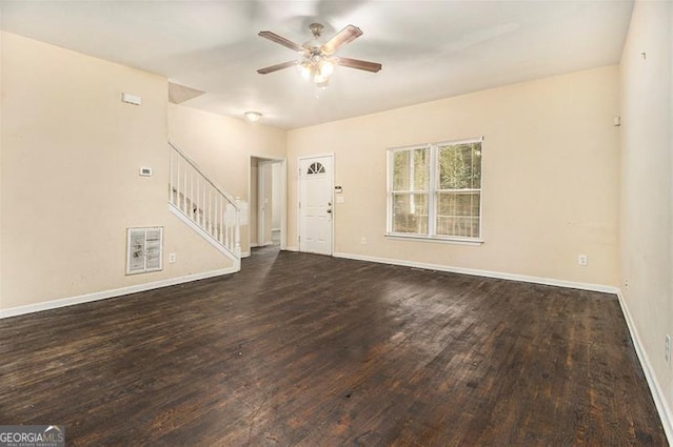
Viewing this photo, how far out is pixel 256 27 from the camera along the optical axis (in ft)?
9.91

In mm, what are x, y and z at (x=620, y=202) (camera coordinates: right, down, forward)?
(3276, -243, 3695)

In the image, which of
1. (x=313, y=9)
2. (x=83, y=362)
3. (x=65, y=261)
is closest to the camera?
(x=83, y=362)

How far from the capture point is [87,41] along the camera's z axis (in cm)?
328

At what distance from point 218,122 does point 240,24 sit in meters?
3.38

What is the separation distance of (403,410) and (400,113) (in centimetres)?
497

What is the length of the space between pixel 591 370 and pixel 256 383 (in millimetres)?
2176

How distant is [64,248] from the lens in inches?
135

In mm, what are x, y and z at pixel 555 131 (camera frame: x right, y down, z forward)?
(2864, -1198, 4191)

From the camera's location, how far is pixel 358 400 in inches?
70.1

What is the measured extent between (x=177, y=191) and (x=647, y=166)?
495 cm

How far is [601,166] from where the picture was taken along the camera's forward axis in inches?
154

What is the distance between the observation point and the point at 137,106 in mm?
3954

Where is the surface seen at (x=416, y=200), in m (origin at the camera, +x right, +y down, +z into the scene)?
(1.39, -0.40, 5.57)

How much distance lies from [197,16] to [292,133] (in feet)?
14.6

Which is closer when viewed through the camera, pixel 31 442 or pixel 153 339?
pixel 31 442

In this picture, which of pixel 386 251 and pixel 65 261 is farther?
pixel 386 251

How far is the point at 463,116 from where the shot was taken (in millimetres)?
4942

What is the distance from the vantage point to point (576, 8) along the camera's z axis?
271 centimetres

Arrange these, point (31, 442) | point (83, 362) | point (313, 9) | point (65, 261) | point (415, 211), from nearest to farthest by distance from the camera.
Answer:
point (31, 442)
point (83, 362)
point (313, 9)
point (65, 261)
point (415, 211)

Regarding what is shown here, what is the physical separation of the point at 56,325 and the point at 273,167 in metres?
7.73

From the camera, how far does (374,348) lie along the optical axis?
7.95 feet

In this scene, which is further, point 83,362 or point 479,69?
point 479,69
